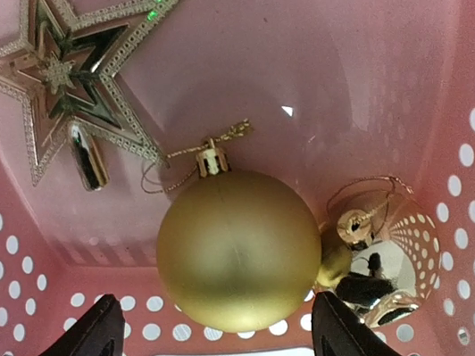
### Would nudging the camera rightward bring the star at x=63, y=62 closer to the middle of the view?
no

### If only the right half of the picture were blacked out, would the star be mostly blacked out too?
no

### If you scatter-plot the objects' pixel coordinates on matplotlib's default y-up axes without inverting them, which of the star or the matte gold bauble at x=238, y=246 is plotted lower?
the star

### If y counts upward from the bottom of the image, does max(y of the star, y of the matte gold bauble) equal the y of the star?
yes

